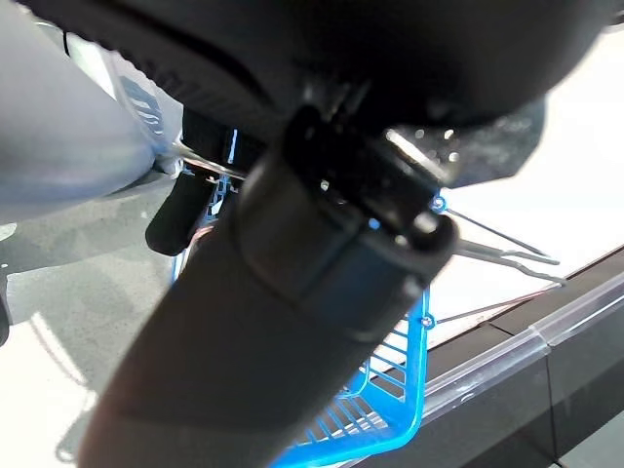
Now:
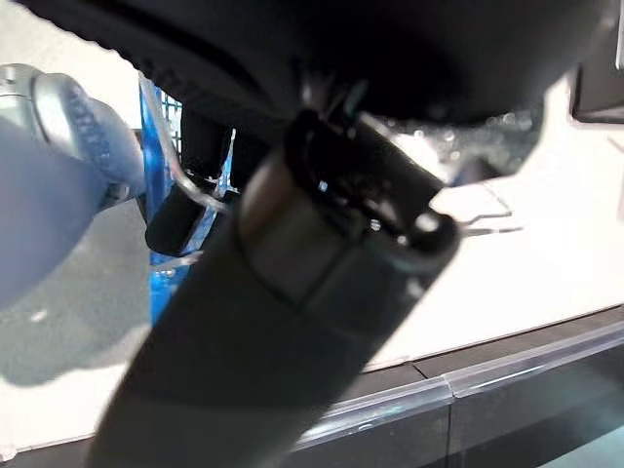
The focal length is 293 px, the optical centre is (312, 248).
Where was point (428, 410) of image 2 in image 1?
[526, 366]
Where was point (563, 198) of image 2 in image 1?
[608, 113]
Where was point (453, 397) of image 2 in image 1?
[548, 346]
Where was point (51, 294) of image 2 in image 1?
[124, 337]
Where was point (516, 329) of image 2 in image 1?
[587, 262]
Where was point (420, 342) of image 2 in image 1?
[494, 299]
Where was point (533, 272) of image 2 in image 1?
[594, 199]
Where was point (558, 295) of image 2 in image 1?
[622, 217]
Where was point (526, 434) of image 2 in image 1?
[623, 366]
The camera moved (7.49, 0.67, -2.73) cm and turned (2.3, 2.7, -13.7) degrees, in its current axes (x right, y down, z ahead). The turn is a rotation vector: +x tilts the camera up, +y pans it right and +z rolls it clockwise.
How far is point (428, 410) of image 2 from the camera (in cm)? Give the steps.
Same point in image 1: (526, 366)
Lens distortion: small
Without the rotation = (526, 366) rotated by (-2.3, -2.7, 13.7) degrees = (475, 422)
Parallax in x = 475 - 428 = 47 px
Pixels from centre = 475 - 312 = 163 px
Depth = (focal length · move right - pixels from centre · move ahead) / parallax = (293 · 7.49 - 163 · (-2.73)) / 47 = (2194.57 - (-444.99)) / 47 = 2639.56 / 47 = 56.2 cm
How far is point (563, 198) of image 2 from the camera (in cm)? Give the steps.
Same point in image 1: (608, 113)
Lens distortion: too large to triangulate
Estimated depth ≈ 72.1 cm
